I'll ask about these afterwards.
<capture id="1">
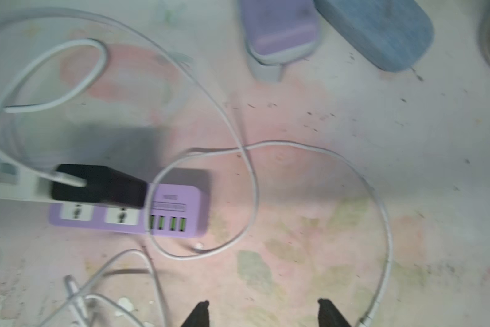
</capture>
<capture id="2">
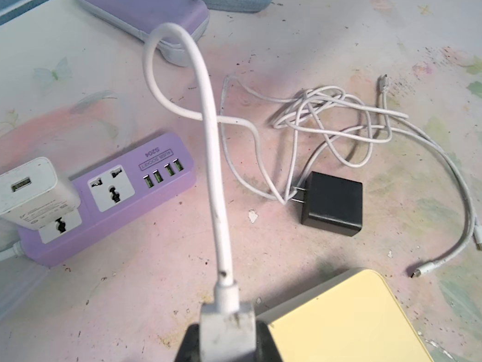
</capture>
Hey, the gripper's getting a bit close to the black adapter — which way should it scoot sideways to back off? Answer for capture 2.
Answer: left
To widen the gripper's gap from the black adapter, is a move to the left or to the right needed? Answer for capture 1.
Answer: right
